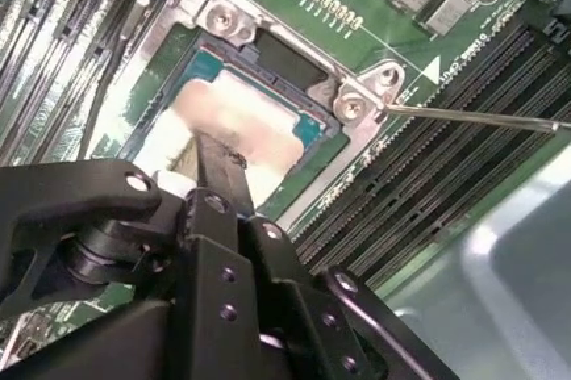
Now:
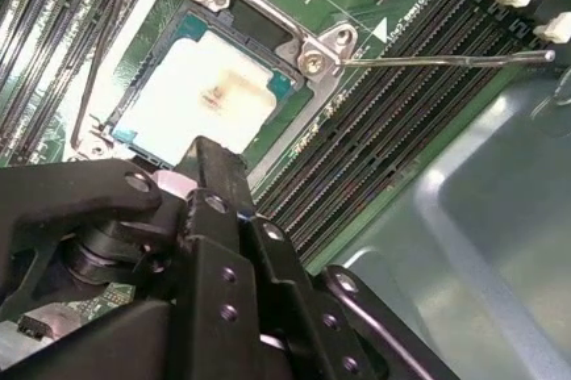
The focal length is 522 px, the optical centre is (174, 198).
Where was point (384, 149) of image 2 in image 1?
[430, 203]
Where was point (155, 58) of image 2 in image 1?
[165, 98]
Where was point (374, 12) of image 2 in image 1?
[426, 49]
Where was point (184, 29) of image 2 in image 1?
[196, 68]
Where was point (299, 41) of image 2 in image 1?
[335, 82]
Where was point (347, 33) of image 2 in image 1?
[393, 73]
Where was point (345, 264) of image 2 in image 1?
hidden
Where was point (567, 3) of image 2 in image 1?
out of view
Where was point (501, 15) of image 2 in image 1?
out of view
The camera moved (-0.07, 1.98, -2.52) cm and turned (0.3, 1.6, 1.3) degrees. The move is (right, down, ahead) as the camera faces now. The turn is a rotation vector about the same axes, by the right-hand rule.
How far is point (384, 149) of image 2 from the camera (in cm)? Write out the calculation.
Same point in image 1: (430, 203)
Lens distortion: small
Corrected for the turn = (430, 203) rotated by (-0.3, -1.6, -1.3) degrees = (412, 200)
Shift in y = 200 - 149 = 51 px
Pixels from centre = 200 - 198 = 2 px
Depth = (focal length × move down - pixels from centre × move ahead) / shift = (522 × 1.98 - 2 × (-2.52)) / 51 = (1033.56 - (-5.04)) / 51 = 1038.6 / 51 = 20.4 cm
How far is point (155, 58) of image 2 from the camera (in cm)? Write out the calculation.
Same point in image 1: (165, 98)
Lens distortion: small
Corrected for the turn = (165, 98) rotated by (-0.3, -1.6, -1.3) degrees = (148, 101)
Shift in y = 101 - 58 = 43 px
Pixels from centre = 101 - 198 = -97 px
Depth = (focal length × move down - pixels from centre × move ahead) / shift = (522 × 1.98 - (-97) × (-2.52)) / 43 = (1033.56 - 244.44) / 43 = 789.12 / 43 = 18.4 cm
